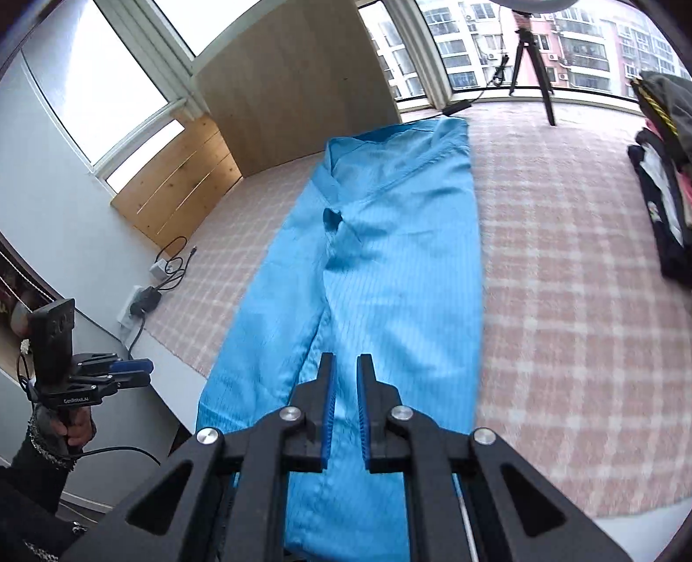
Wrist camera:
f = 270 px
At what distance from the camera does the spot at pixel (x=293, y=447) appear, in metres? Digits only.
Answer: 0.064
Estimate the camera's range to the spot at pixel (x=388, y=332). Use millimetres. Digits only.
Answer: 212
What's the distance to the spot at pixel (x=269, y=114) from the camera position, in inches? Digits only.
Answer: 23.3
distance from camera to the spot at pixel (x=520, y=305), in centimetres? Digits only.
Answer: 19.3
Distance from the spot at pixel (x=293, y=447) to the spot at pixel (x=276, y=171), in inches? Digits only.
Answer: 28.1
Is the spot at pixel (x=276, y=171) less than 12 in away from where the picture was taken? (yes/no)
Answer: No
